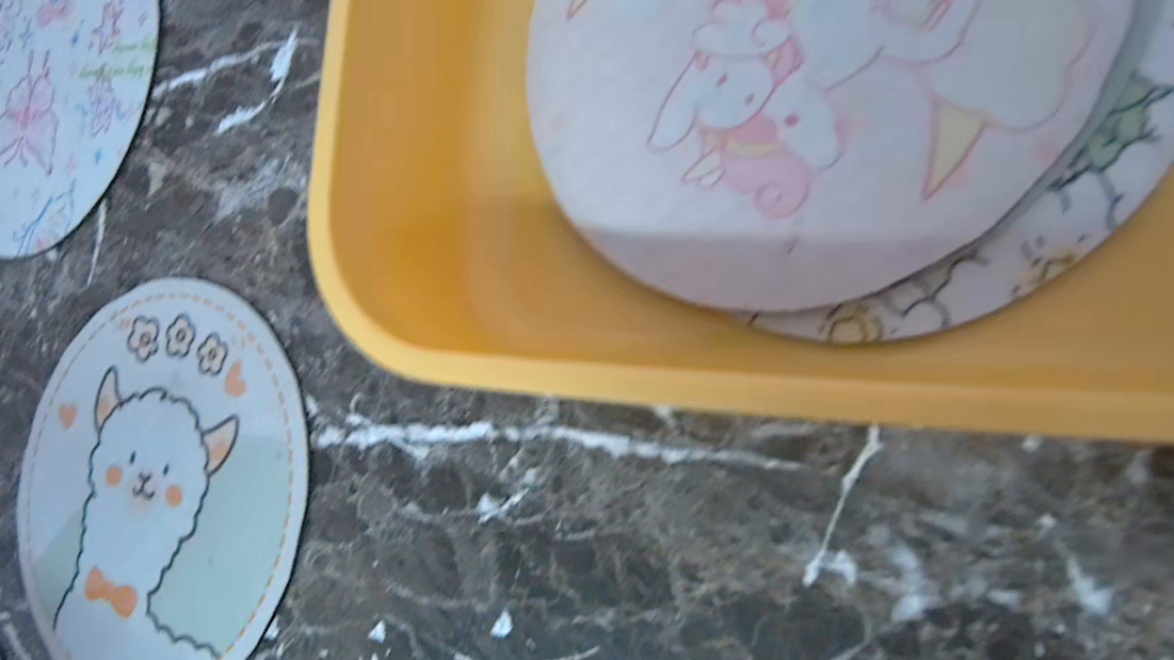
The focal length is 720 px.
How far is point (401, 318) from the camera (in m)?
0.208
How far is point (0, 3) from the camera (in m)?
0.415
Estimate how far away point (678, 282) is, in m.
0.221
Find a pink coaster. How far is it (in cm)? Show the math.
Pixel: (836, 1)
Opposite edges: (531, 29), (1126, 29)
Span in the image = 1126 - 531 = 595 px
Real span ≈ 17.4 cm
Depth = focal length × real span / span in the image = 720 × 17.4 / 595 = 21.1 cm
